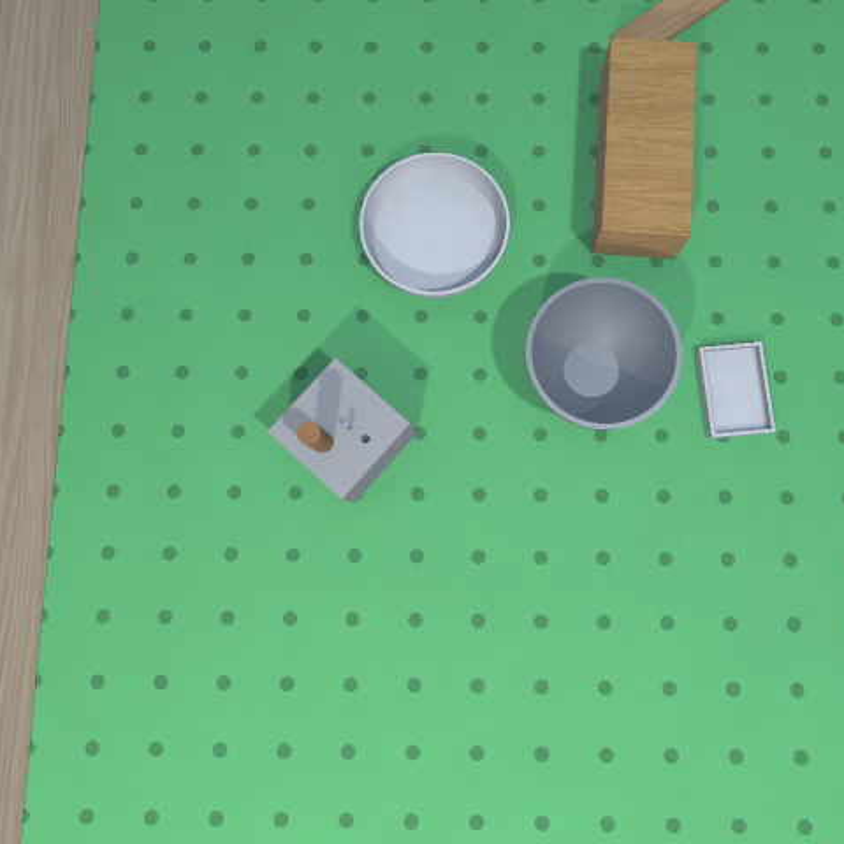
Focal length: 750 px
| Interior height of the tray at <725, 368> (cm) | 0.8 |
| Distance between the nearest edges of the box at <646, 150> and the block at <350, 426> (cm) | 21.6 |
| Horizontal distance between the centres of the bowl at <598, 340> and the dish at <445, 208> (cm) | 17.8 |
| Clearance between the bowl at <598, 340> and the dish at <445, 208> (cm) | 6.3 |
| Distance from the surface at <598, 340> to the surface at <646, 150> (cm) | 15.6 |
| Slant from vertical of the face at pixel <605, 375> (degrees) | 90 |
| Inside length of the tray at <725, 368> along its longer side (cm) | 7.0 |
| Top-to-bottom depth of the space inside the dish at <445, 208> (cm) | 2.3 |
